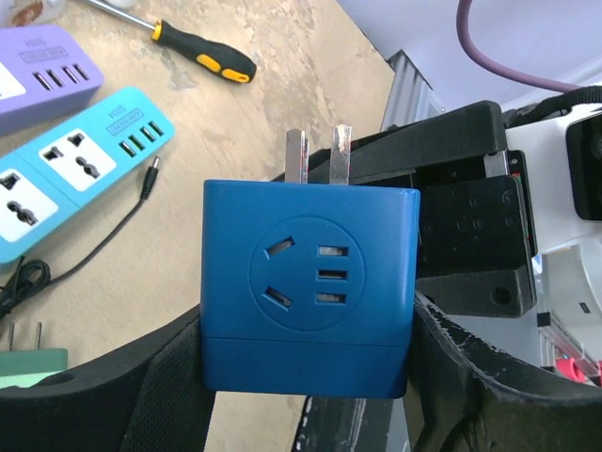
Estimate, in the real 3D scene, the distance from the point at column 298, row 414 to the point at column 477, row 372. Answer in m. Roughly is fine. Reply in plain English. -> The real-world distance between the point at column 298, row 414 and the point at column 477, row 372 is approximately 0.32 meters.
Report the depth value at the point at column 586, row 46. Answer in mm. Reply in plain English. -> The distance from the camera to the point at column 586, row 46 is 606 millimeters.
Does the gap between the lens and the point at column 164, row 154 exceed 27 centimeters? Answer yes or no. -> yes
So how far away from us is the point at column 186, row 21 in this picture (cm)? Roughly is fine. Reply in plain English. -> The point at column 186, row 21 has a depth from the camera of 42 centimeters.
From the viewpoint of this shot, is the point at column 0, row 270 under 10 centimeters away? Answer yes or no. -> no
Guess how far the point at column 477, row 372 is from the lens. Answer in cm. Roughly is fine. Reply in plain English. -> The point at column 477, row 372 sits 7 centimeters from the camera.
